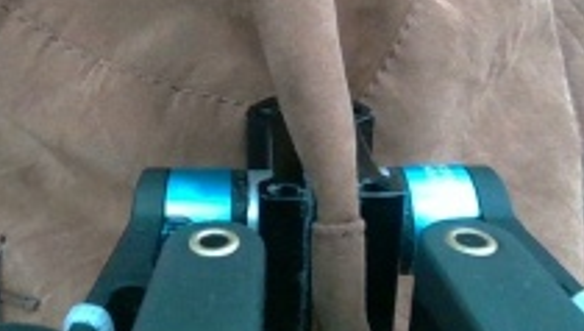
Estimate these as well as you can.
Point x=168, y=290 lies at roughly 6.5 centimeters from the camera.
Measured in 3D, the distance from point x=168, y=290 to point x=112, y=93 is 8.0 centimeters.
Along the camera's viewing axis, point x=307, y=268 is 8.6 centimeters out.
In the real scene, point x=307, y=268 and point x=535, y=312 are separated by 3.1 centimeters, point to point.
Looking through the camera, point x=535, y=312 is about 6.4 centimeters away.
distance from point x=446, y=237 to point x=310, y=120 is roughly 2.5 centimeters
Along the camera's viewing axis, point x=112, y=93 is 13.4 centimeters out.
